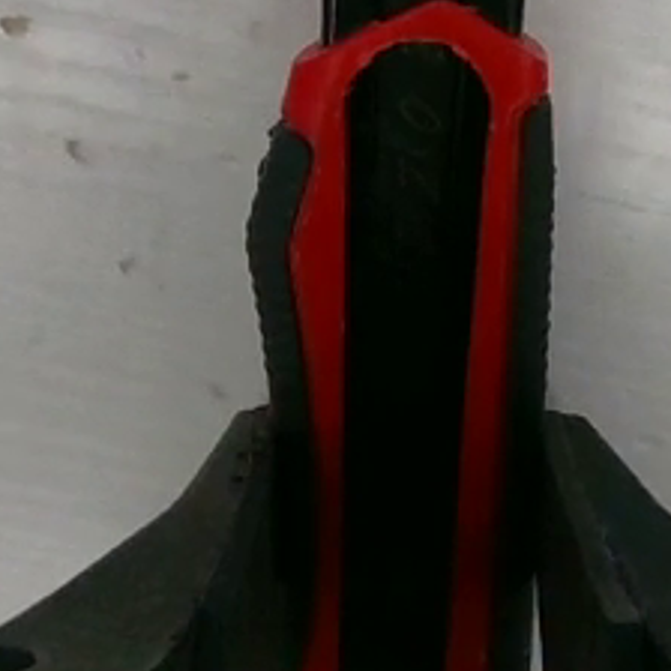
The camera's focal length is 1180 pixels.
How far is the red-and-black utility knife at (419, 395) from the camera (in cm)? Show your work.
True span ≈ 3.0 cm
Endpoints: (274, 390), (540, 400)
Span in pixels = √((540 - 274)² + (400 - 390)²) = 266 px
Depth = focal length · true span / span in pixels = 1180 · 3.0 / 266 = 13.3 cm
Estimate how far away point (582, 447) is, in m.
0.132
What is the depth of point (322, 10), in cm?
13.6
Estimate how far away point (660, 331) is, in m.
0.151
